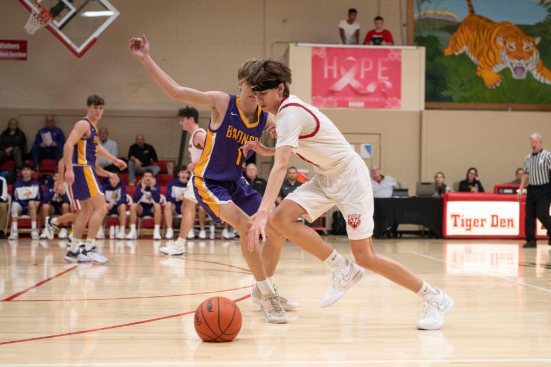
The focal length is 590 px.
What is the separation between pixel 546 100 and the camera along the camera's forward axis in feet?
51.8

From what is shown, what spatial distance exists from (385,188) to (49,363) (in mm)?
10964

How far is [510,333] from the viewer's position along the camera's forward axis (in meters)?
3.54

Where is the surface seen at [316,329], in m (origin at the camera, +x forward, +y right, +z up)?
(3.66, 0.25, -0.90)

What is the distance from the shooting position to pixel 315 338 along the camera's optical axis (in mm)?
3400

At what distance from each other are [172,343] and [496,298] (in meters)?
2.90

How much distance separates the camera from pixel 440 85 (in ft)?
51.0

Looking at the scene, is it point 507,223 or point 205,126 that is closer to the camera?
point 507,223

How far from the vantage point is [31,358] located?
288 cm

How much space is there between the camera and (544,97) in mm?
15797

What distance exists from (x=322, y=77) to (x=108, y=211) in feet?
19.5

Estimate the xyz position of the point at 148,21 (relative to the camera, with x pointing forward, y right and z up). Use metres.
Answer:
(15.91, -3.40, 4.35)

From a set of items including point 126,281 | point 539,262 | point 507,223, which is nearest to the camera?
point 126,281

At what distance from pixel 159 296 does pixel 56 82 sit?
491 inches

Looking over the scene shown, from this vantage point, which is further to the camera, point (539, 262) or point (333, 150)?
point (539, 262)

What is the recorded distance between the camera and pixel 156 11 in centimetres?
1591

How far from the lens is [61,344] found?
3.17 meters

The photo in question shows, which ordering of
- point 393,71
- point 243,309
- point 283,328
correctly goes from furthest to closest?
point 393,71, point 243,309, point 283,328

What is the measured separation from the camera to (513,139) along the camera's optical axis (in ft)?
49.5

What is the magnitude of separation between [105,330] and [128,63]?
528 inches

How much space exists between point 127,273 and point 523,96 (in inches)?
507

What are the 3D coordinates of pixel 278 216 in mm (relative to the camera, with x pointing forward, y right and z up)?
(3779, 16, -213)

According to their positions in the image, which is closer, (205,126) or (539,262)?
(539,262)
